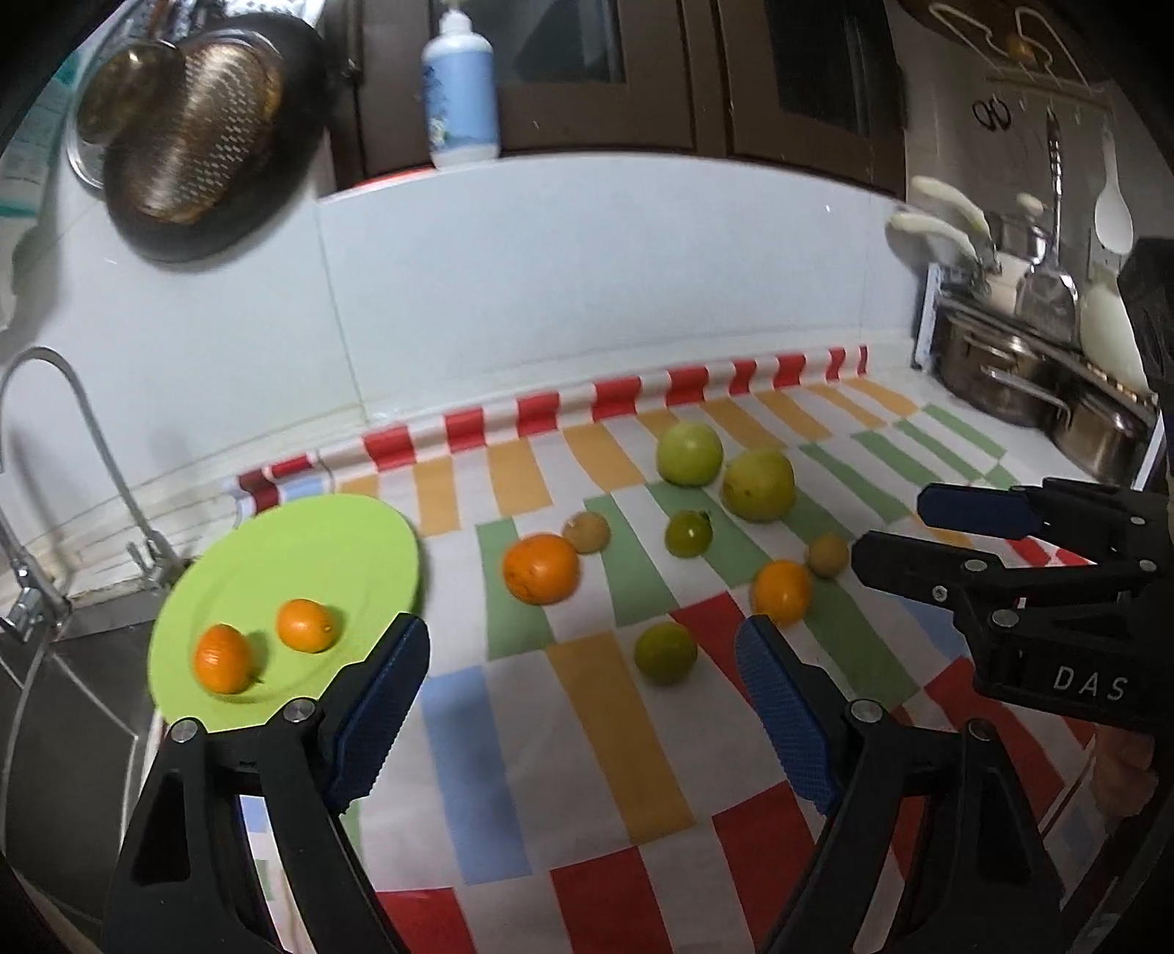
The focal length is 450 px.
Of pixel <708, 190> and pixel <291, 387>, pixel <708, 190> is higher.
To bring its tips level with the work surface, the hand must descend 8.8 cm.
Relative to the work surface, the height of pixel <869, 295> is 10.4 cm.
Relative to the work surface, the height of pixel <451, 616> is 0.0 cm.
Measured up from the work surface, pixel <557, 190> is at 21.4 cm.
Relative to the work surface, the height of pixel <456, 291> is 13.8 cm.
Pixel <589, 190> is 21.2 cm above the work surface.
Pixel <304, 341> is 13.0 cm above the work surface.
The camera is 19.3 cm above the work surface.
